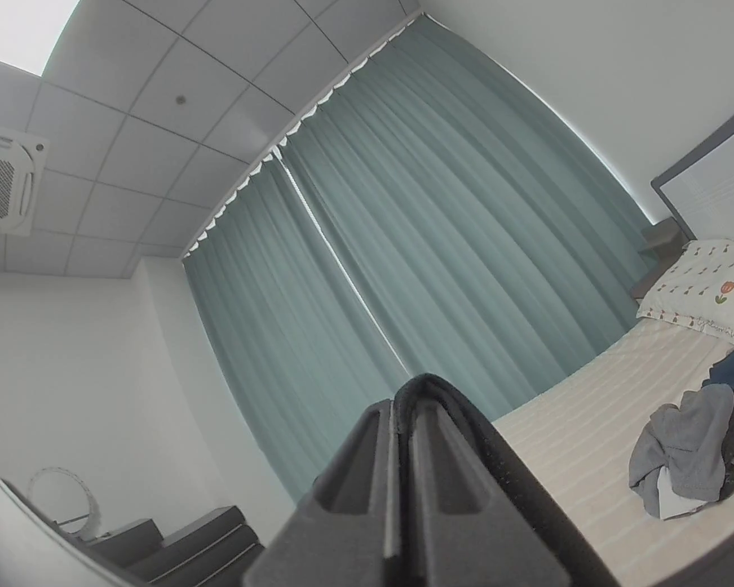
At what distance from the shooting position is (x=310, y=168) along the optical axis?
2125 mm

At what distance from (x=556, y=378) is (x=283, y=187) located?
2.35 meters

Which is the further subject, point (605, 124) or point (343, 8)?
point (343, 8)

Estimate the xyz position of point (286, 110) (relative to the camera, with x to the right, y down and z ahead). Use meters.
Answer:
(-0.681, -1.435, 2.031)

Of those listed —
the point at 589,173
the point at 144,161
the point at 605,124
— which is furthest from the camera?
the point at 144,161

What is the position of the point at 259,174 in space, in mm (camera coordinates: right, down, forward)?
(-977, -1026, 2388)

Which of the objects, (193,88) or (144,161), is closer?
(193,88)

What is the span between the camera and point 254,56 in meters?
1.47

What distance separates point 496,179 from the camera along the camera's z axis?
152.8cm

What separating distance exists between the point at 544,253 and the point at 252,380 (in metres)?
2.42

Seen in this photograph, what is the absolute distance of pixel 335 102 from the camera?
2016 mm

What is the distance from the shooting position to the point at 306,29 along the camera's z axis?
1.46 m

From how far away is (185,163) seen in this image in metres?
1.96

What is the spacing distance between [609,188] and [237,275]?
2.85 meters

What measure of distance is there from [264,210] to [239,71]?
111.7cm

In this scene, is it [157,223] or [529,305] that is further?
[157,223]

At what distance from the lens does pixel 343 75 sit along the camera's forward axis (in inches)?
76.55

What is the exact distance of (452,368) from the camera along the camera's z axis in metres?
1.70

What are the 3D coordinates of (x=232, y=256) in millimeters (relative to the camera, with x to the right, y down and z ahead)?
(-1226, -309, 2538)

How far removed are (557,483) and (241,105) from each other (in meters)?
2.61

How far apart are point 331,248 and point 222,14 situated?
1664mm

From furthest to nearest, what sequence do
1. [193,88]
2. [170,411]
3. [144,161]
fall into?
1. [170,411]
2. [144,161]
3. [193,88]

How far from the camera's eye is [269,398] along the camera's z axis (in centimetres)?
237.3
